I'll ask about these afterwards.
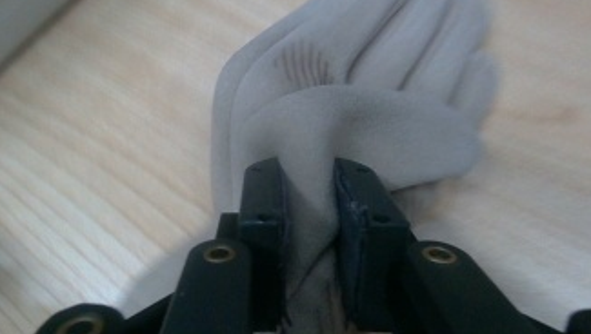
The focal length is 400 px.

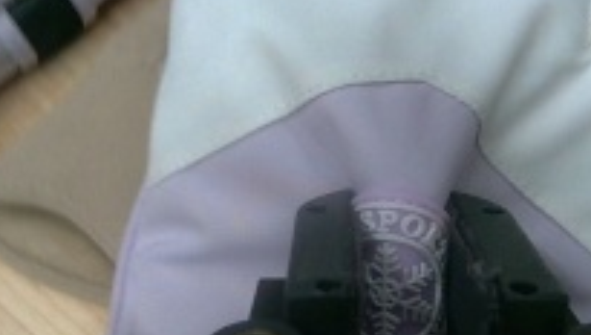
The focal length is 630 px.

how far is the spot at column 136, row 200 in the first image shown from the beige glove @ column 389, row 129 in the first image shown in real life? 3.7 in
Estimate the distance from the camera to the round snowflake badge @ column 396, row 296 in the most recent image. 3.5 in
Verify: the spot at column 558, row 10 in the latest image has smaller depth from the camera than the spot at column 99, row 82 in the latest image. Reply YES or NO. YES
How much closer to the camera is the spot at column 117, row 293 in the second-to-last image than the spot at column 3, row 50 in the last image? 1.5 in
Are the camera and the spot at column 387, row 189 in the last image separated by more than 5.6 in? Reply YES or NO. NO
